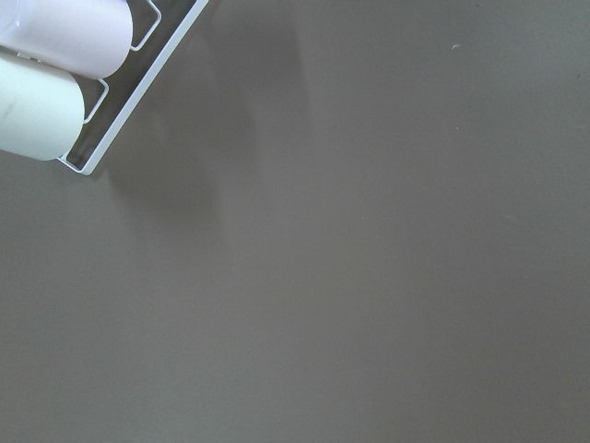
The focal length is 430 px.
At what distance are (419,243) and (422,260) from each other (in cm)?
1.6

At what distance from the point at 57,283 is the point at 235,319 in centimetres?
17.1

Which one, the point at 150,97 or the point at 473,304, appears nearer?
the point at 473,304

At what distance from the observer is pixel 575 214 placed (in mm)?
382

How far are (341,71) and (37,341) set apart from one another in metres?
0.380

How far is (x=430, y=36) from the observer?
1.321 ft

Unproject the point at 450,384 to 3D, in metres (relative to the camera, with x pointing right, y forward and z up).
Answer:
(0.136, 0.376, -0.141)

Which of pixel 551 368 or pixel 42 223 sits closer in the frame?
pixel 551 368

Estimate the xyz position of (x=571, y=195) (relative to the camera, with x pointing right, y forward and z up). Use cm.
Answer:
(24.7, 38.4, 2.6)

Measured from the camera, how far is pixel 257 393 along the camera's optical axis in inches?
15.15

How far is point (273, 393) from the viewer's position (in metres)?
0.384

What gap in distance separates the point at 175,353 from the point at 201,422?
0.065m

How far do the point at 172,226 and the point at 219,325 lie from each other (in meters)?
0.101

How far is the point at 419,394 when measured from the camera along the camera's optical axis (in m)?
0.376

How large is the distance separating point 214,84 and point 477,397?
371mm

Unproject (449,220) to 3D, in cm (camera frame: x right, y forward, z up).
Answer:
(13.9, 38.8, 0.4)

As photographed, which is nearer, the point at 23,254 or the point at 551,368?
the point at 551,368

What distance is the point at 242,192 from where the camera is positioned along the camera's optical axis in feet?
1.313

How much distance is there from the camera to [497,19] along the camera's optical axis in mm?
401

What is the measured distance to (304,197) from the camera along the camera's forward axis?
0.397 metres

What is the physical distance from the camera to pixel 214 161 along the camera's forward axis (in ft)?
1.325
